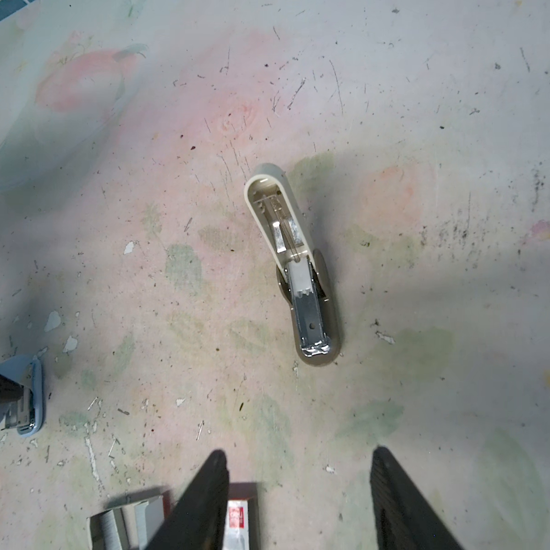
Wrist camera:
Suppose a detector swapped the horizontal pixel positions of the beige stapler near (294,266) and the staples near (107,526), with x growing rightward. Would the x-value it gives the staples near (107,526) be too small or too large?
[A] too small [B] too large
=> B
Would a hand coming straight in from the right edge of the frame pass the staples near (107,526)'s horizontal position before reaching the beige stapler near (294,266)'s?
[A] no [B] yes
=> A
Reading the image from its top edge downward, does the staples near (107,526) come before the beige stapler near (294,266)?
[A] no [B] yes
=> A
